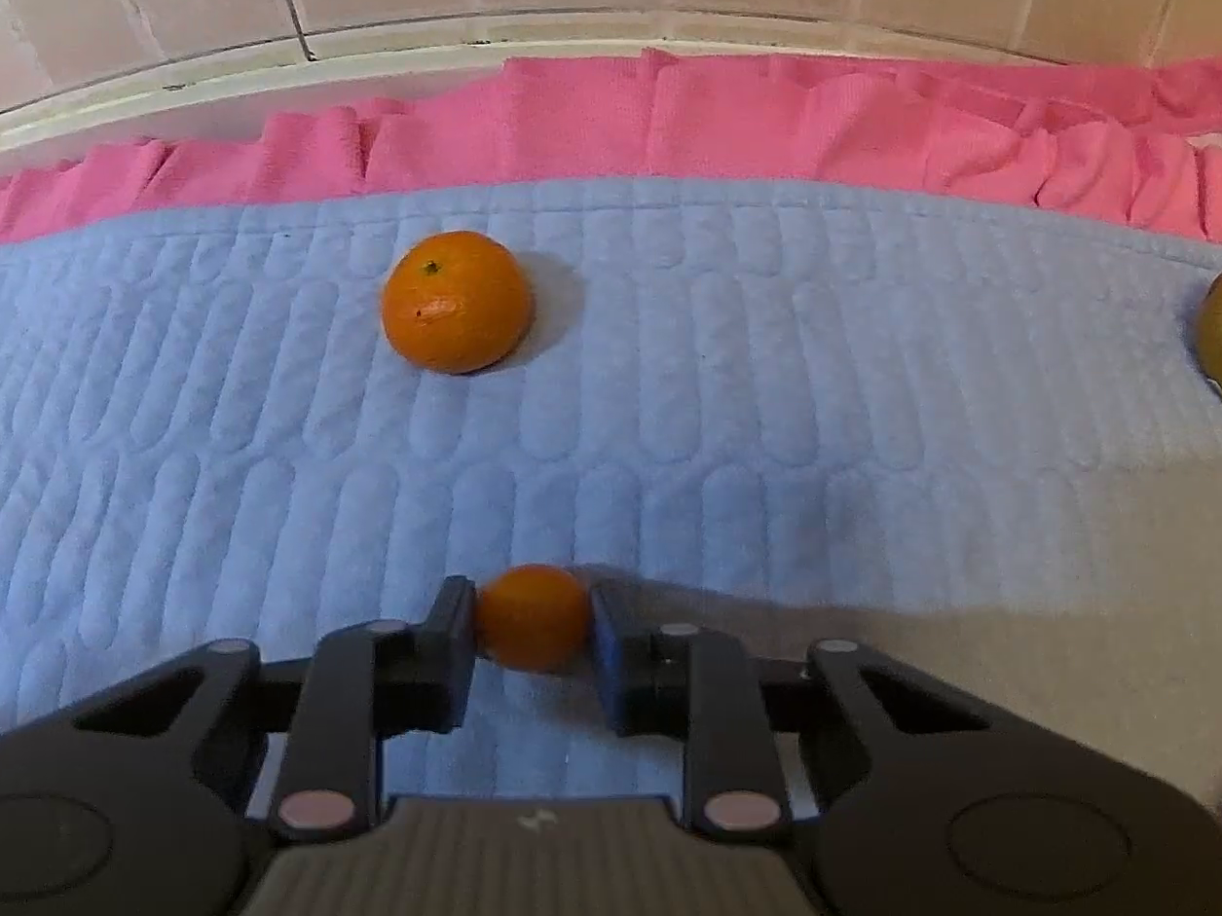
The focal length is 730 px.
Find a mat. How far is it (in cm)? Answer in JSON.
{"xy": [42, 462], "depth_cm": 20.4}
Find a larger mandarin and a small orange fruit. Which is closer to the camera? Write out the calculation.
Larger mandarin: pixel (455, 301), depth ≈ 19.0 cm
Small orange fruit: pixel (535, 614), depth ≈ 13.4 cm
Depths: 13.4 < 19.0
Closer: small orange fruit
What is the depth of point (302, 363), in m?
0.213
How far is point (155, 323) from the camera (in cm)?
22.8
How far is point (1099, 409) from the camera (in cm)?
18.0
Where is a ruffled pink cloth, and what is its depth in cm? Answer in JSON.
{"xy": [627, 122], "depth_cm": 24.1}
